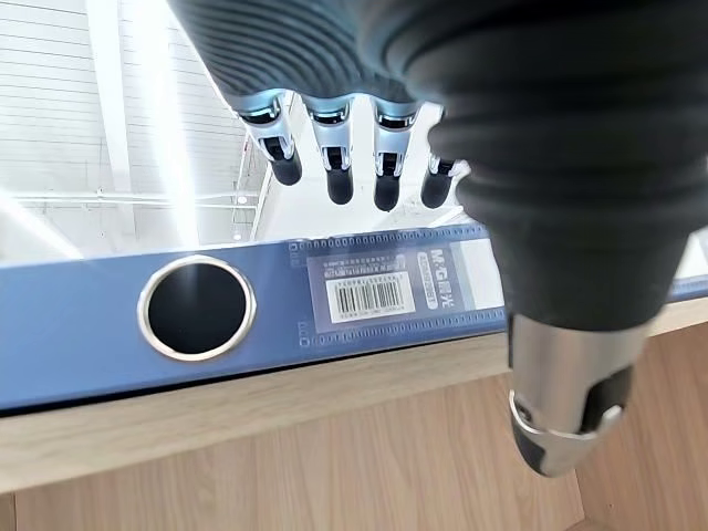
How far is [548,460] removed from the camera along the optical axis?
0.080 meters

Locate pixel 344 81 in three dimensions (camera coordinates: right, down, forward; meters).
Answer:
(-0.004, -0.048, 0.083)

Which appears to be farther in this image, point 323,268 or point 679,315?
point 679,315

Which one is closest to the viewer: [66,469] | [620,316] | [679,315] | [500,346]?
[620,316]

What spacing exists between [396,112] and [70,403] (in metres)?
0.125

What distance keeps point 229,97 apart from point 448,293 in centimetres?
8.1

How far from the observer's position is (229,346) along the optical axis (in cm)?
8.6

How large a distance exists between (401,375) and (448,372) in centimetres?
2.2

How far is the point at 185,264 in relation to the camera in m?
0.088

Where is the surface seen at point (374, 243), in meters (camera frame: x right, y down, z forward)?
(0.004, -0.012, 0.102)

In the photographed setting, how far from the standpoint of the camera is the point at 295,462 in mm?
447

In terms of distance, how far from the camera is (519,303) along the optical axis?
0.210ft

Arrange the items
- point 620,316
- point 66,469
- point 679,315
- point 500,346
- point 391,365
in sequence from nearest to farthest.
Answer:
1. point 620,316
2. point 66,469
3. point 391,365
4. point 500,346
5. point 679,315

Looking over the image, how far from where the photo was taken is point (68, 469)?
0.285 ft

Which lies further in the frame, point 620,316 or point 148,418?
point 148,418

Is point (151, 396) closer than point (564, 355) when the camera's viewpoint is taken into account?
No

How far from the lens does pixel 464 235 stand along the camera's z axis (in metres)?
0.109

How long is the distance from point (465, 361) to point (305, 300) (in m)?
0.076

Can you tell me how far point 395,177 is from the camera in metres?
0.179

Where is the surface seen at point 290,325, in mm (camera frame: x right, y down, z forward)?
(-19, 11, 91)

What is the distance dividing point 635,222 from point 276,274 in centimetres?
7.7

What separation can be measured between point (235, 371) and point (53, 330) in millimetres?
44

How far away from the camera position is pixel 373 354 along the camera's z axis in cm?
12.1
